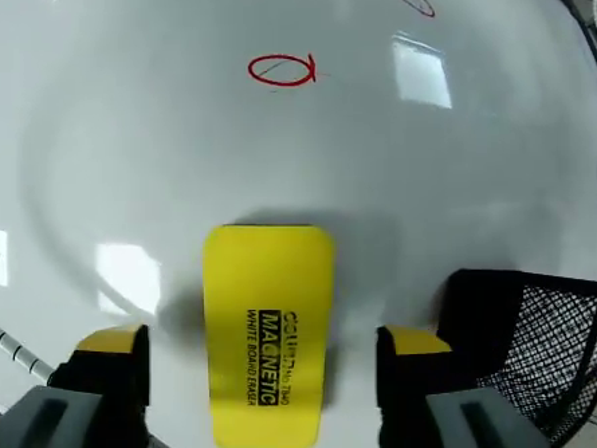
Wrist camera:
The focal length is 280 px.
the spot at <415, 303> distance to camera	14.0 centimeters.
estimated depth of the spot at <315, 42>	13.5 centimeters.
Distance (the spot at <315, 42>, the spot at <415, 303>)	15.3 centimeters.
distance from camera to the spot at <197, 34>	12.6 centimeters.
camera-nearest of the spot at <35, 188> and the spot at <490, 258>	The spot at <35, 188>.
